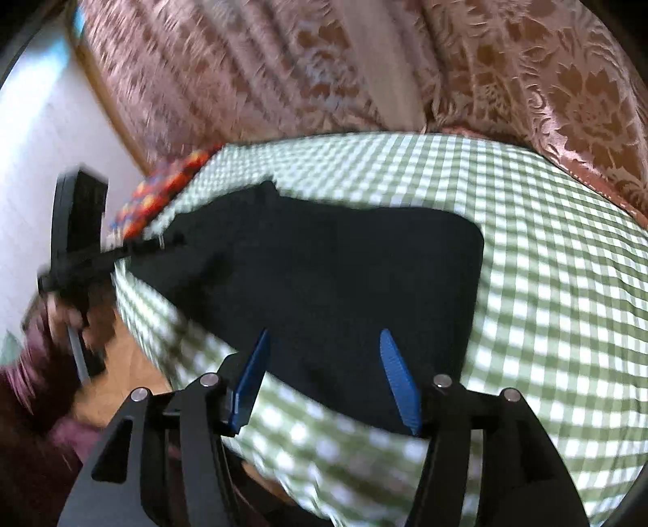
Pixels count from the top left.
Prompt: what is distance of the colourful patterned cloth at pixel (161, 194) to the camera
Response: About 61.2 cm from the camera.

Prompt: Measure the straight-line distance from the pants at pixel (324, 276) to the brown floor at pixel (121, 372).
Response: Just about 151.6 cm.

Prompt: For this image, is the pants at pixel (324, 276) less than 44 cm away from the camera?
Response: yes

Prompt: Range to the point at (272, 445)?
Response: 16.0 cm.

